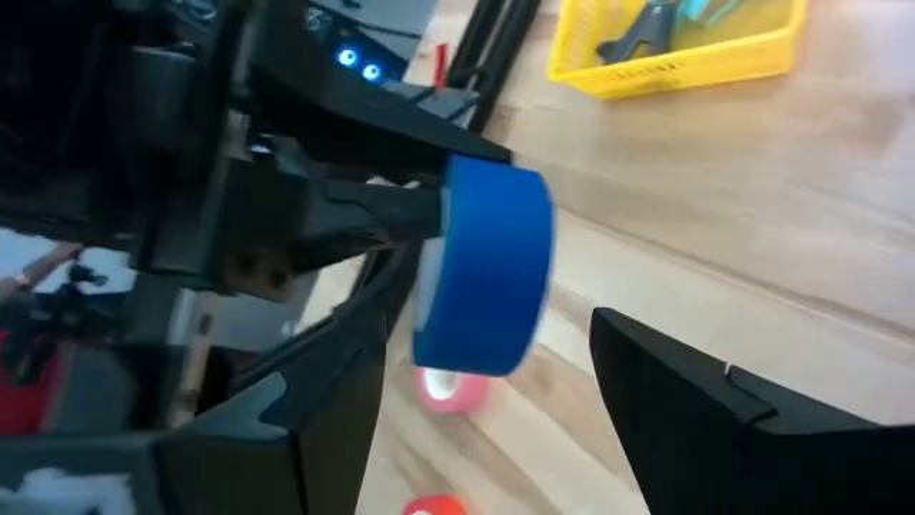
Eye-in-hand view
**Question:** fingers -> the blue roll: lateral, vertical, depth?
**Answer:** left: 0.4 centimetres / up: 1.8 centimetres / back: 0.1 centimetres

